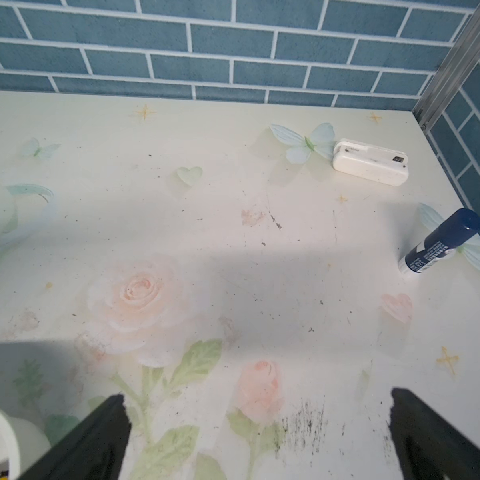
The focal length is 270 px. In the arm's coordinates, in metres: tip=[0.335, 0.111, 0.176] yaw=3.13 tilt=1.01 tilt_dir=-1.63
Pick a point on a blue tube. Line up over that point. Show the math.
Blue tube: pixel (439, 241)
Where the gripper would land: (237, 416)
Error right in the image ≈ 0.196 m
Error up in the image ≈ 0.143 m
Image right, in the arm's axes = (cos(yaw), sin(yaw)) = (cos(3.13), sin(3.13)) = (-1.000, 0.012)
Image up, in the arm's axes = (-sin(yaw), cos(yaw)) = (-0.012, -1.000)
Move = error right × image right + error up × image up = 0.196 × (-1.000, 0.012) + 0.143 × (-0.012, -1.000) = (-0.198, -0.141) m
Target = tip + move = (0.335, 0.111) + (-0.198, -0.141) = (0.137, -0.030) m
Distance to move = √((-0.198)² + (-0.141)²) = 0.243 m
Lined up before the move (within 0.02 m)? 0.243 ≥ 0.02, so no
